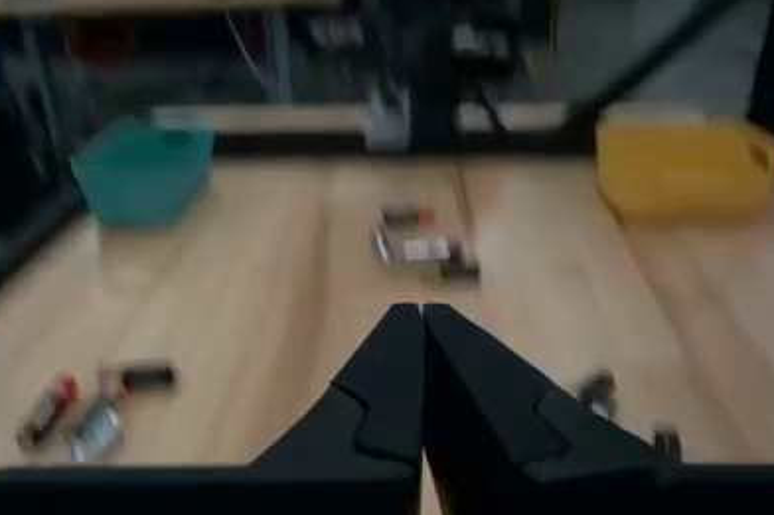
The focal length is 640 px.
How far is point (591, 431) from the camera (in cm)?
6.3
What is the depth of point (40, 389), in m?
0.414
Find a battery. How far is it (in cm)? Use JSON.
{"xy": [60, 397], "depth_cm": 39.1}
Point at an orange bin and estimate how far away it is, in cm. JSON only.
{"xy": [703, 166], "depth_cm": 65.9}
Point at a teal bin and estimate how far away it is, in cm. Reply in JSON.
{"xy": [125, 190], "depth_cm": 59.0}
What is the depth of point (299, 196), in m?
0.668
